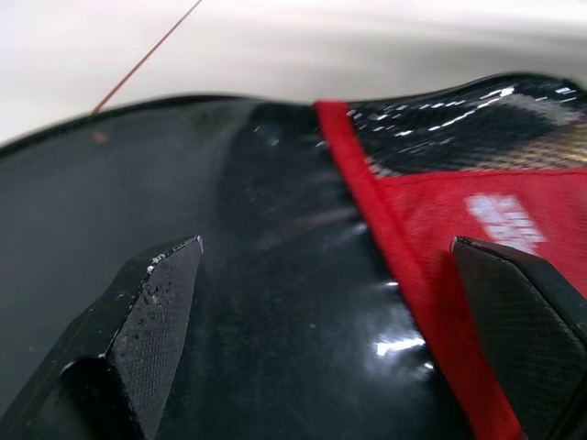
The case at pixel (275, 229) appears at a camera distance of 117 mm.
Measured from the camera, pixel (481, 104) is 151 mm away.
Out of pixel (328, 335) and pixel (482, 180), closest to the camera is pixel (328, 335).
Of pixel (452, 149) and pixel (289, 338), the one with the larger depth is pixel (452, 149).
